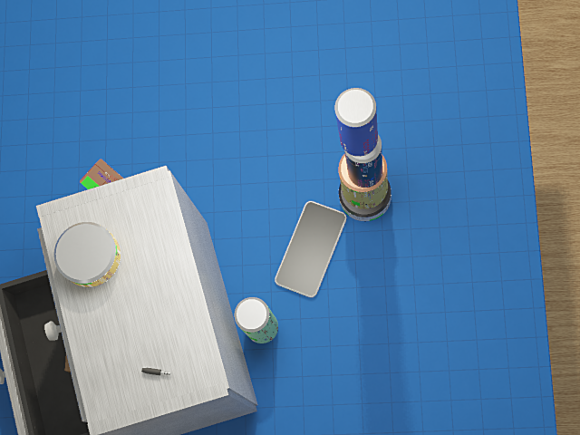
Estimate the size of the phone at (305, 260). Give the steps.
Actual span ≈ 15.1 cm
Edge pixels: (293, 291), (327, 206)
Apparent span = √((327 − 293)² + (291 − 206)²) = 92 px
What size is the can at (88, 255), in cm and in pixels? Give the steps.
Actual span ≈ 8.9 cm
Edge pixels: (64, 231), (110, 277)
Apparent span = √((110 − 64)² + (277 − 231)²) = 65 px
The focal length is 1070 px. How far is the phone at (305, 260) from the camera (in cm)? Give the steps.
Depth = focal length × actual span / apparent span = 1070 × 15.1 / 92 = 175.6 cm
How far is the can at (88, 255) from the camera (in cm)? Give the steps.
Depth = focal length × actual span / apparent span = 1070 × 8.9 / 65 = 146.5 cm
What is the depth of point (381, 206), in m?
1.723
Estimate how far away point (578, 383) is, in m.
2.538
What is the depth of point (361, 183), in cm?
159.4
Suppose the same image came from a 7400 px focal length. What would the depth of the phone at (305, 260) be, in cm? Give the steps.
Depth = focal length × actual span / apparent span = 7400 × 15.1 / 92 = 1214.6 cm
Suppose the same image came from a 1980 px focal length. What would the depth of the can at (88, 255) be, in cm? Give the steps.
Depth = focal length × actual span / apparent span = 1980 × 8.9 / 65 = 271.1 cm
